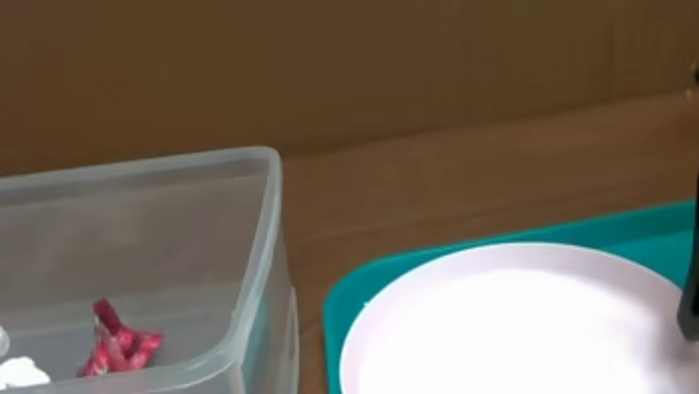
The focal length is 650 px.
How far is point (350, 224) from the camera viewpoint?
498 mm

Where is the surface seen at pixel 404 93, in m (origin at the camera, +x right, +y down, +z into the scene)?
(0.053, -0.096, 0.611)

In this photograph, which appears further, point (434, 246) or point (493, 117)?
point (493, 117)

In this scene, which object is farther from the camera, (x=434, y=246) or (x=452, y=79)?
(x=452, y=79)

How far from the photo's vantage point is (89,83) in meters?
0.589

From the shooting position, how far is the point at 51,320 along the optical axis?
42.2cm

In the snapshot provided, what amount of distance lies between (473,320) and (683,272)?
0.444 ft

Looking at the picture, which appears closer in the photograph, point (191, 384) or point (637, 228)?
point (191, 384)

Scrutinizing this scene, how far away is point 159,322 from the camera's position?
16.15 inches

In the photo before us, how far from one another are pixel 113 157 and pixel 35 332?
23.5 cm

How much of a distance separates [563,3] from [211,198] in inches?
15.12

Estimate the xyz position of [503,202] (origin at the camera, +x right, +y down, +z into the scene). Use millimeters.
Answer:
(119, 4, 494)

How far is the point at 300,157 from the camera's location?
2.031 feet

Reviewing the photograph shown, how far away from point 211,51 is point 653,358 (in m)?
0.434

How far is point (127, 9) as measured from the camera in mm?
562

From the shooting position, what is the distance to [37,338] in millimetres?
416

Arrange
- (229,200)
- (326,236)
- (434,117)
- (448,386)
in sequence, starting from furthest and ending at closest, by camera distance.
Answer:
(434,117)
(326,236)
(229,200)
(448,386)

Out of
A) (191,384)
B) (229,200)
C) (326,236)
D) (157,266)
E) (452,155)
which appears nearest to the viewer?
(191,384)

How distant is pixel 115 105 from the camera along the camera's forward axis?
1.968 feet

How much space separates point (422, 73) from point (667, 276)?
11.97 inches

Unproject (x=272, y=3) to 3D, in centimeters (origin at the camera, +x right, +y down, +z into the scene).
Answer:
(-6.4, -16.4, 56.7)

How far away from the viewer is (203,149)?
0.624 metres

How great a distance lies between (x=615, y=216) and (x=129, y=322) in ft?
1.039
